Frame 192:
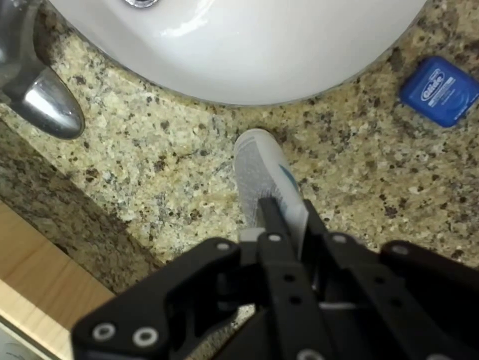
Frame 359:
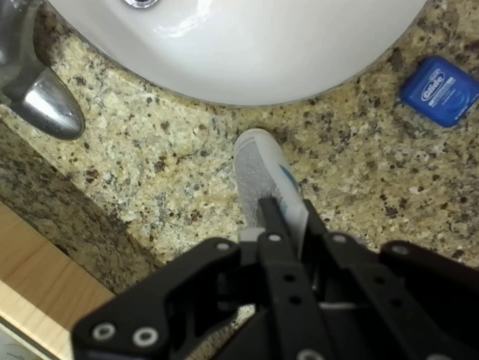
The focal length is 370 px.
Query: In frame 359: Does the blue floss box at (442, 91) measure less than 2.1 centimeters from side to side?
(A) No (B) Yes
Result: A
